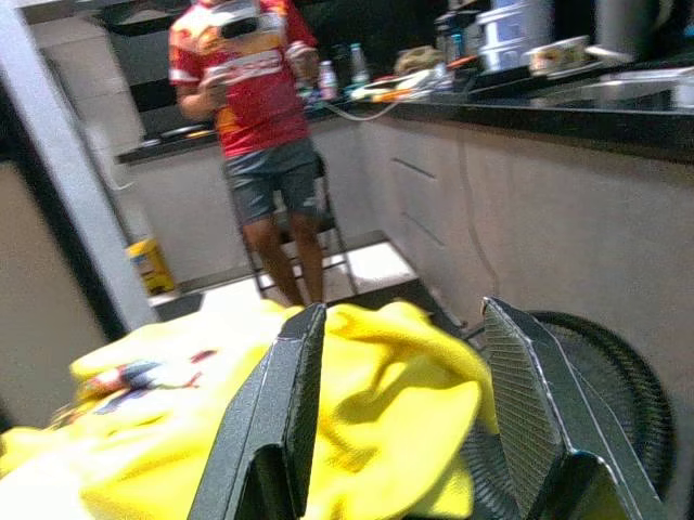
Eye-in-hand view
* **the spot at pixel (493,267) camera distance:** 105.8 centimeters
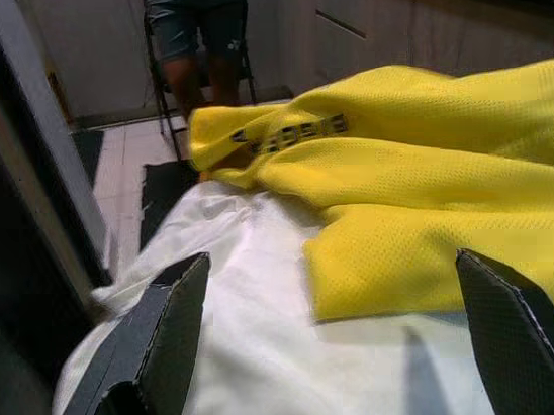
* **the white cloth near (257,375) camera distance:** 13.5 centimeters
